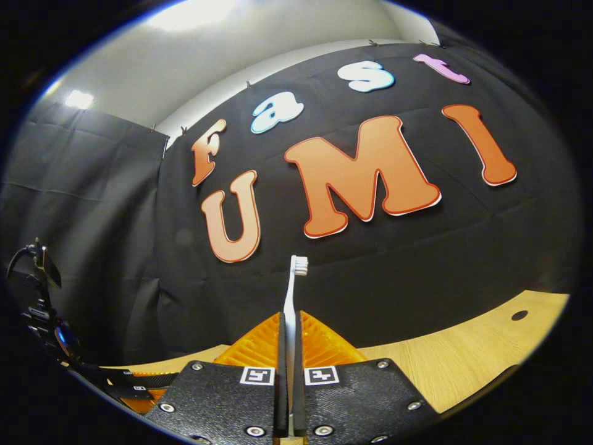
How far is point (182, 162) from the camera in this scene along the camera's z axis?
33.42 inches

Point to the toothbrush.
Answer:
[293,291]

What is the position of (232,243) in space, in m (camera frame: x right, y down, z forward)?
(-0.212, 0.078, 0.632)

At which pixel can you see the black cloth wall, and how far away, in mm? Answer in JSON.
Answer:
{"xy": [446, 259], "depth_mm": 344}

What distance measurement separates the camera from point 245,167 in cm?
63.7

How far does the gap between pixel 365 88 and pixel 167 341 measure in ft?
4.395

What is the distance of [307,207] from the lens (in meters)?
0.509

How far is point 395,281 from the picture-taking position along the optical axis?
39.7 centimetres

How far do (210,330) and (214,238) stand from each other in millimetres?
417

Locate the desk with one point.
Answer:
(458,352)

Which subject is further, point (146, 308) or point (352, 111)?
point (146, 308)

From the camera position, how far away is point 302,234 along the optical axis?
1.684 feet

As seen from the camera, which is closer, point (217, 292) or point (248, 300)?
point (248, 300)

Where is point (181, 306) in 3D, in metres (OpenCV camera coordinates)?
(-0.484, 0.405, 0.667)

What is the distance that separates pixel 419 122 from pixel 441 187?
0.684ft

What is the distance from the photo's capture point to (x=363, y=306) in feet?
1.392

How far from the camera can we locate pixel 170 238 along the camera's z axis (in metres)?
0.747

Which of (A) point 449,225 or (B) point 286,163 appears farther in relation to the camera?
(B) point 286,163

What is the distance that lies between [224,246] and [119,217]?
55.2 centimetres

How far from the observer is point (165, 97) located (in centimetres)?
115.2
